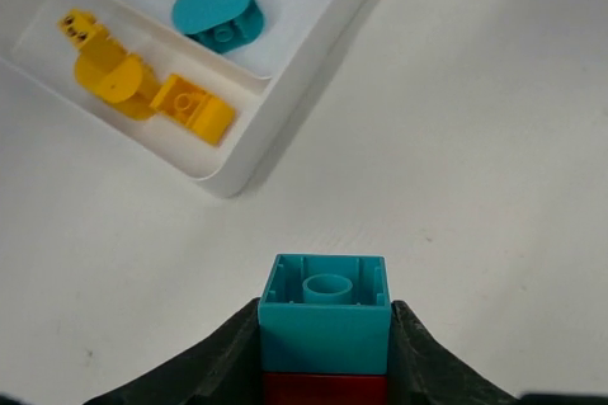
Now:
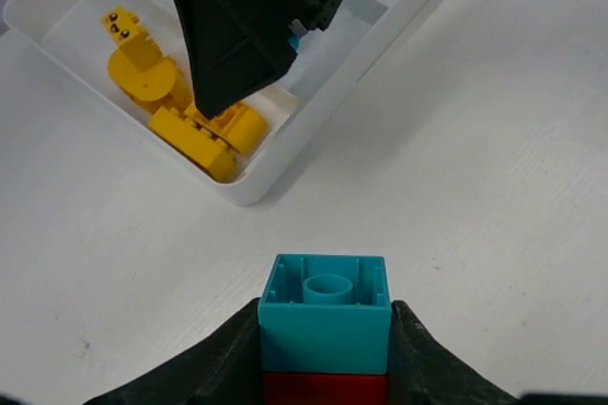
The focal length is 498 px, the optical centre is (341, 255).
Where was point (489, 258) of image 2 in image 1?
[477, 224]
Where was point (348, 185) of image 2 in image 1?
[326, 165]
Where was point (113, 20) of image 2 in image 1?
[70, 24]
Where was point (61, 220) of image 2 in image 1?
[50, 232]
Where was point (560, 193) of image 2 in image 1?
[547, 147]
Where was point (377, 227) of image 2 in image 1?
[360, 205]
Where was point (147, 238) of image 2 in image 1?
[134, 241]
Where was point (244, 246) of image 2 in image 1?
[229, 239]
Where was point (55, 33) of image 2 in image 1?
[22, 45]
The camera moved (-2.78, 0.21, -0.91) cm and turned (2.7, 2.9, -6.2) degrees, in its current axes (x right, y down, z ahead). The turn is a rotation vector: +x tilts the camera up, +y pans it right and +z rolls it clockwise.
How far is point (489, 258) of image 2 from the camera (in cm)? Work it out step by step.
Match in image 1: (477, 224)
Lens distortion: small
Corrected for the turn = (477, 224) rotated by (-2.7, -2.9, 6.2) degrees = (451, 261)
Disparity in x = 451 − 489 = -38 px
Pixels from centre = 451 − 341 = 110 px
Depth = (focal length × move right − pixels from centre × move ahead) ÷ disparity = (498 × (-2.78) − 110 × (-0.91)) ÷ (-38) = (-1384.44 − (-100.1)) ÷ (-38) = -1284.34 ÷ (-38) = 33.8 cm
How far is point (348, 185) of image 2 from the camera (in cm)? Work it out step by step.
Match in image 1: (326, 165)
Lens distortion: small
Corrected for the turn = (326, 165) rotated by (-2.7, -2.9, 6.2) degrees = (309, 186)
Disparity in x = 309 − 348 = -39 px
Pixels from centre = 309 − 341 = -32 px
Depth = (focal length × move right − pixels from centre × move ahead) ÷ disparity = (498 × (-2.78) − (-32) × (-0.91)) ÷ (-39) = (-1384.44 − 29.12) ÷ (-39) = -1413.56 ÷ (-39) = 36.2 cm
